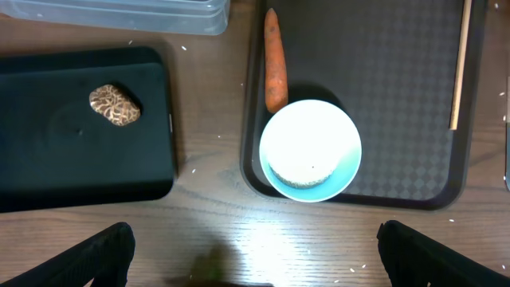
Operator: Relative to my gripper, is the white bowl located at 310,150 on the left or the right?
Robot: right
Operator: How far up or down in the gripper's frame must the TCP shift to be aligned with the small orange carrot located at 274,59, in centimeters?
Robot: It's 2.4 centimeters up in the gripper's frame.
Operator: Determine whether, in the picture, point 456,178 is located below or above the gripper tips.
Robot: In the picture, point 456,178 is above the gripper tips.
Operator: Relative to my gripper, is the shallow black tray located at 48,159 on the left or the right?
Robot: left
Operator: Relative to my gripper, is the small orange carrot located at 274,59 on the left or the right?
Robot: right
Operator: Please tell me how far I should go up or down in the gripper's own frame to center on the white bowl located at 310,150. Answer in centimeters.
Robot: In the gripper's frame, the vertical correction needed to align with the white bowl located at 310,150 is 8.3 centimeters down.
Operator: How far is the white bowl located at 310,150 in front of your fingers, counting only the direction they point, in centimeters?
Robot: 22.7 centimeters more.
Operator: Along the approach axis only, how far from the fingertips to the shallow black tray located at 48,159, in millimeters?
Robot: 232 millimeters or so.
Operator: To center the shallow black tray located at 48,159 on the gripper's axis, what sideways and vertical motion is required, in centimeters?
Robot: It's 28.4 centimeters left and 10.1 centimeters down in the gripper's frame.
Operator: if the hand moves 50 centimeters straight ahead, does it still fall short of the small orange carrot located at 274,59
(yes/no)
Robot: no
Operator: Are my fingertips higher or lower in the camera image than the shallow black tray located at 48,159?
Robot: The fingertips are lower in the camera image.
